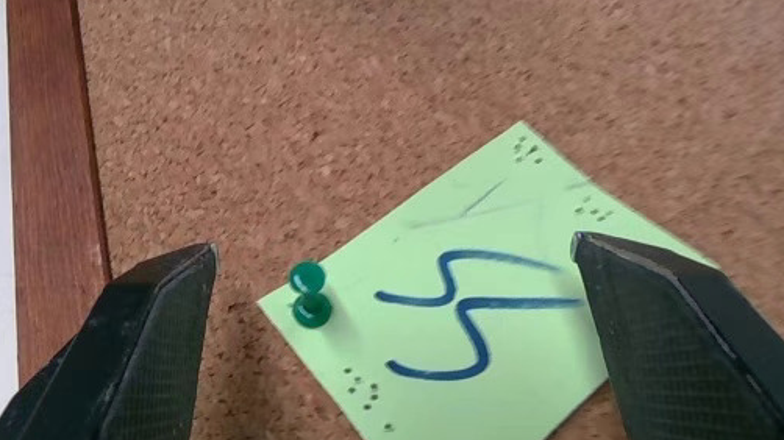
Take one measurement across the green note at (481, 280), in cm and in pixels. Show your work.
Physical span ≈ 5.2 cm
Edges: (414, 195), (580, 406)
Span in the image = √((580 − 414)² + (406 − 195)²) = 268 px
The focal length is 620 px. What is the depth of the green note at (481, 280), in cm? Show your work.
Distance = focal length × physical span ÷ span in the image = 620 × 5.2 ÷ 268 = 12.0 cm
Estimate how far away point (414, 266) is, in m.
0.125
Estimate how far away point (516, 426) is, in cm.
10.8
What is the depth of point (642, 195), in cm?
13.6
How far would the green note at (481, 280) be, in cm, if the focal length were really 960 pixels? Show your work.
Distance = focal length × physical span ÷ span in the image = 960 × 5.2 ÷ 268 = 18.6 cm
